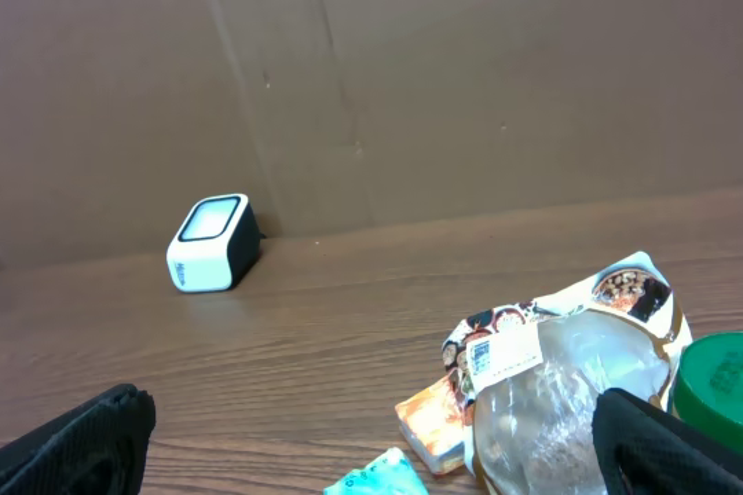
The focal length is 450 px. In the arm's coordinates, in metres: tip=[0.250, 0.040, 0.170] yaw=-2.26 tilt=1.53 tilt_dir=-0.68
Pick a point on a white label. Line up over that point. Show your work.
White label: at (502, 352)
Where the gripper would land: below the picture
Gap right in the picture ≈ 0.050 m
Gap up in the picture ≈ 0.140 m
Picture right, in the arm's axes = (cos(yaw), sin(yaw)) = (cos(-2.26), sin(-2.26)) = (-0.636, -0.772)
Picture up, in the arm's axes = (-sin(yaw), cos(yaw)) = (0.772, -0.636)
Move = gap right * picture right + gap up * picture up = 0.050 * (-0.636, -0.772) + 0.140 * (0.772, -0.636) = (0.076, -0.128) m
New position = tip + move = (0.250, 0.040) + (0.076, -0.128) = (0.326, -0.088) m
Distance to move = sqrt(0.076^2 + (-0.128)^2) = 0.149 m
Lined up already (within 0.02 m)? 0.149 >= 0.02, so no
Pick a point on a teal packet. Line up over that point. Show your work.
Teal packet: at (399, 473)
Where the gripper would land: below the picture
Gap right in the picture ≈ -0.021 m
Gap up in the picture ≈ 0.098 m
Picture right, in the arm's axes = (cos(yaw), sin(yaw)) = (cos(-2.26), sin(-2.26)) = (-0.636, -0.772)
Picture up, in the arm's axes = (-sin(yaw), cos(yaw)) = (0.772, -0.636)
Move = gap right * picture right + gap up * picture up = -0.021 * (-0.636, -0.772) + 0.098 * (0.772, -0.636) = (0.089, -0.046) m
New position = tip + move = (0.250, 0.040) + (0.089, -0.046) = (0.339, -0.006) m
Distance to move = sqrt(0.089^2 + (-0.046)^2) = 0.100 m
Lined up already (within 0.02 m)? 0.100 >= 0.02, so no
